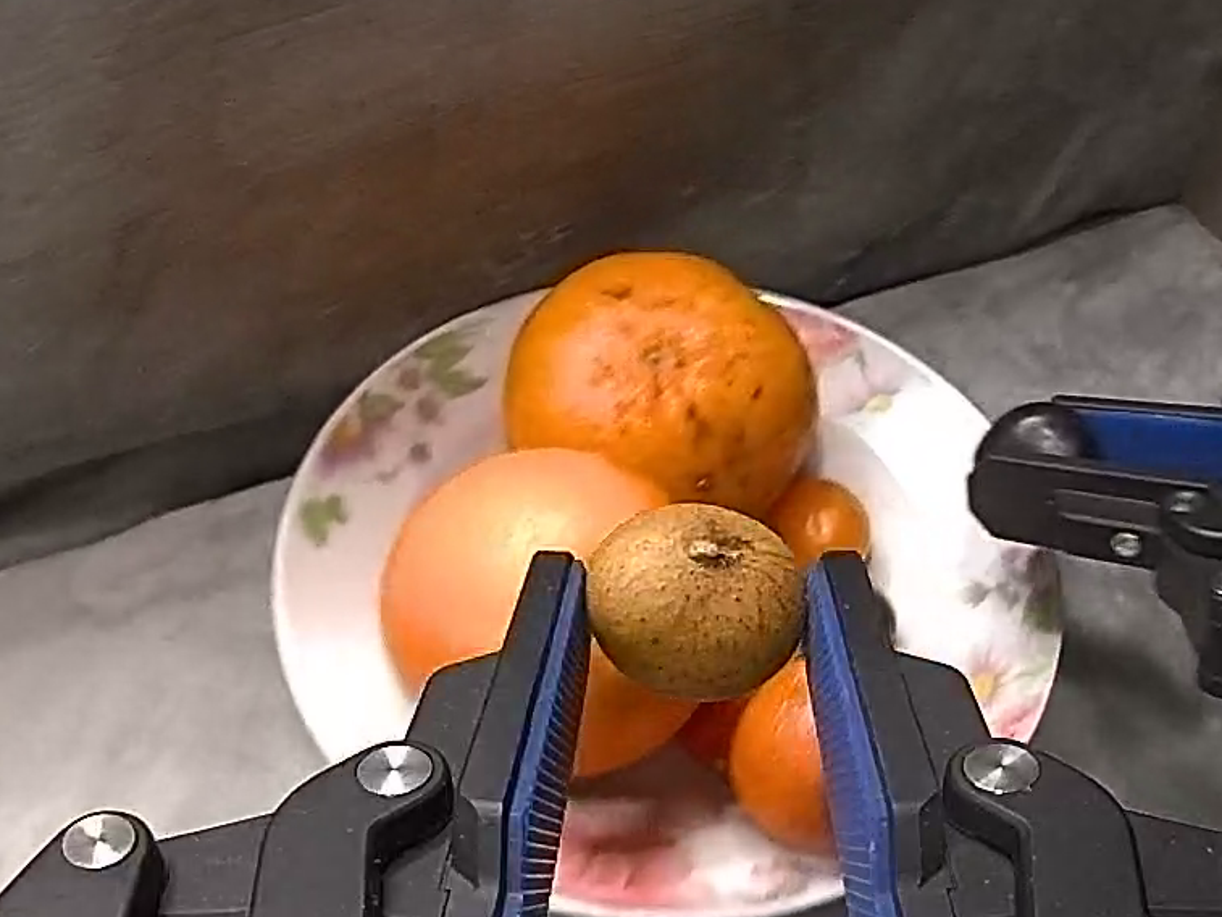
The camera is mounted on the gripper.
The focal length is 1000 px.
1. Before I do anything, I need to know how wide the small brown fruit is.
2.5cm
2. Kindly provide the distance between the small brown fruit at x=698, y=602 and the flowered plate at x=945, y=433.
16.1cm
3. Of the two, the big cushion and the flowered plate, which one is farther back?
the flowered plate
